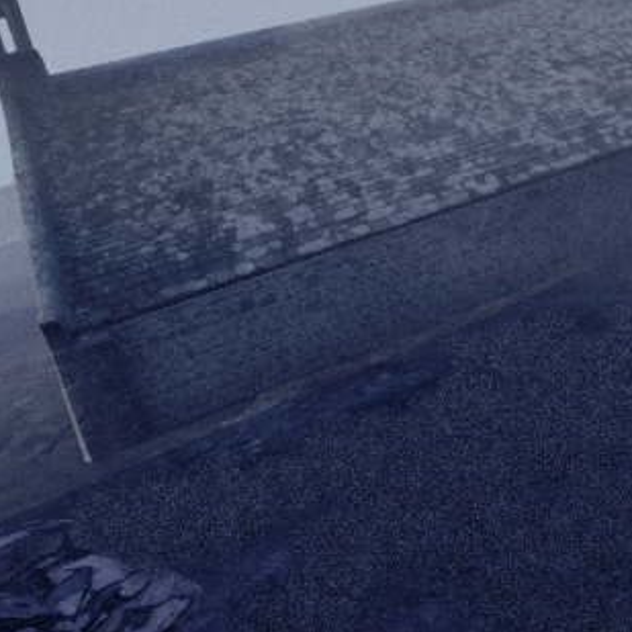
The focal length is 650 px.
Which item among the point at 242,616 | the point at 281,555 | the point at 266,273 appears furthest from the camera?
the point at 266,273

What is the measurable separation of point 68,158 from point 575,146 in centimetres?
1385

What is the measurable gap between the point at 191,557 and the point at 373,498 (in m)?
2.96

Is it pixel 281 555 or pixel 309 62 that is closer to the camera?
pixel 281 555

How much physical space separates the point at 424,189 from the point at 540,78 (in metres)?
6.47

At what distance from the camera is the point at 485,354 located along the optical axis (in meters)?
13.9

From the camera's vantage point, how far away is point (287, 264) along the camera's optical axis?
15441 mm

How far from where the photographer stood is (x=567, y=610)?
663cm

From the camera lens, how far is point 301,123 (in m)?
18.1

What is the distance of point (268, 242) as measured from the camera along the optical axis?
15.7 metres

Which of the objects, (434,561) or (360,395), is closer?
(434,561)

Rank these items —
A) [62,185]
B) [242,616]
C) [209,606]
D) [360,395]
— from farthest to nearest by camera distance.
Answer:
[62,185] > [360,395] > [209,606] > [242,616]

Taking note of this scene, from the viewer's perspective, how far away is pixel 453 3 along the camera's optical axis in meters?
22.4

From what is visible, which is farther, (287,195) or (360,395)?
(287,195)

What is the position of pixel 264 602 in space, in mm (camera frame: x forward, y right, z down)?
(8011, -603, 3361)

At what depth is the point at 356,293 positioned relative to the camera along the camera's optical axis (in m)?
16.3

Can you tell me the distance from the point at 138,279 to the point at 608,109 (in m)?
14.4

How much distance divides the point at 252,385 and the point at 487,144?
927cm

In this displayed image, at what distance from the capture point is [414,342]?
16.3m

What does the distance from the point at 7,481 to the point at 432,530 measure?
10.4 metres

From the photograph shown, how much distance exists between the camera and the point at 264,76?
19348mm

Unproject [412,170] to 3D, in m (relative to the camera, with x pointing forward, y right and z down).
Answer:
(17.25, 2.57, -3.93)

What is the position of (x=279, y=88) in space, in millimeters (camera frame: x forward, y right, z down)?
(18987, -1087, -6777)
